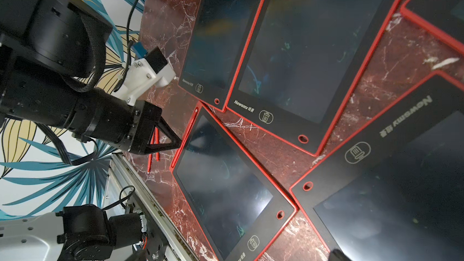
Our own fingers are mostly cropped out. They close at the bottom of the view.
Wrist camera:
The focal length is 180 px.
what correction lines the end effector up with the writing tablet at [318, 32]? horizontal and vertical
Answer in a sentence. Move the gripper 8.1 centimetres to the right and 10.7 centimetres up.
What's the range from the camera to the writing tablet at [318, 32]? Answer in a sentence. The writing tablet at [318, 32] sits about 18.6 centimetres away.
How much reach is still needed along the approach axis to get level with the angled tablet at [243, 209]? Answer in a sentence. That'd be 12.2 centimetres.
